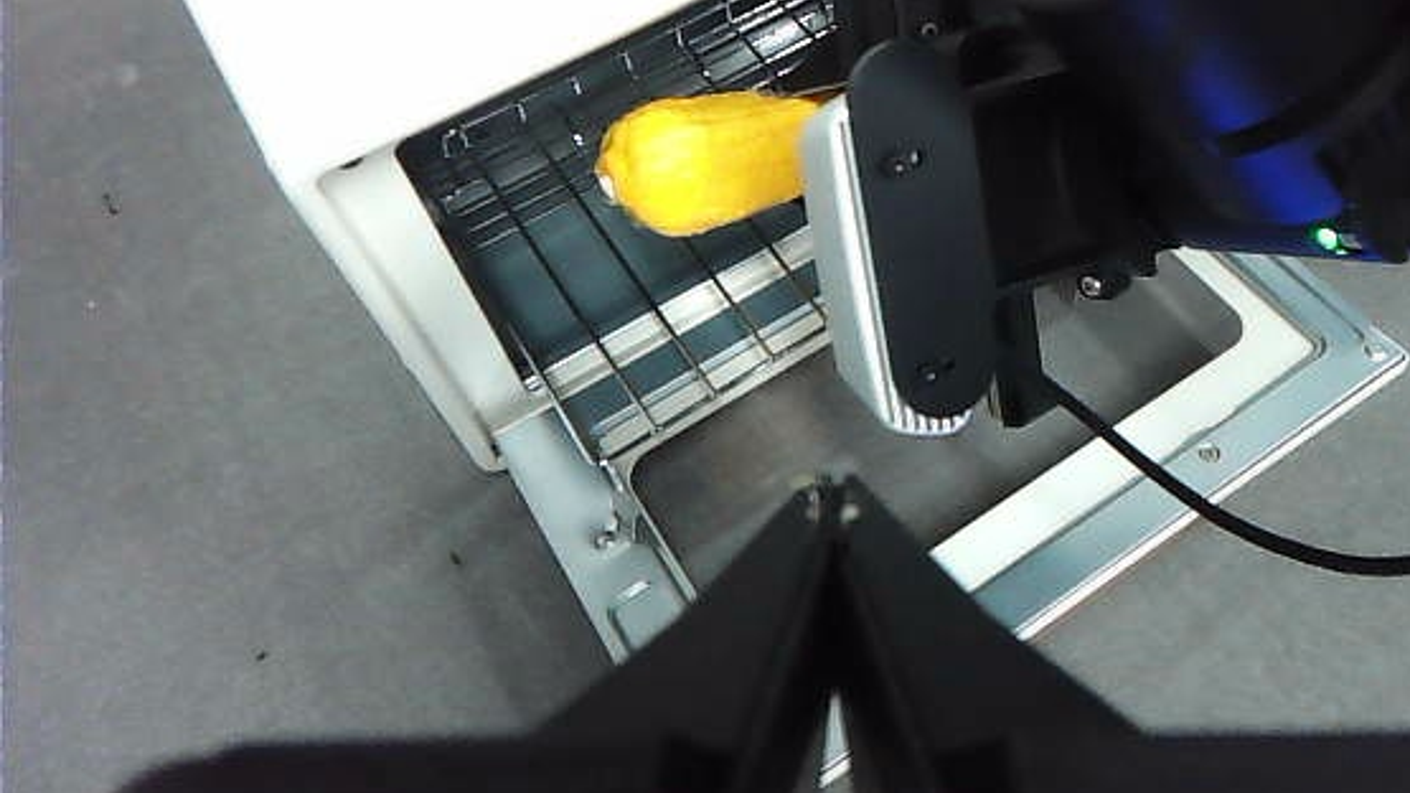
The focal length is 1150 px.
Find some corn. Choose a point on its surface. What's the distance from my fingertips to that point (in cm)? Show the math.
Where the fingertips would meet: pixel (841, 558), depth ≈ 12.3 cm
Corn: pixel (692, 163), depth ≈ 26.7 cm
Forward = object depth - fingertip depth = 26.7 - 12.3 = 14.4 cm
Right of the fingertips ≈ -3.3 cm
Down from the fingertips ≈ -5.7 cm
Distance = sqrt(forward^2 + right^2 + down^2) = sqrt(14.4^2 + (-3.3)^2 + (-5.7)^2) = 15.8 cm
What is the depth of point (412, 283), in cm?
33.1
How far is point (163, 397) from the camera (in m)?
0.475
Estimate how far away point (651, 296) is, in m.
0.415
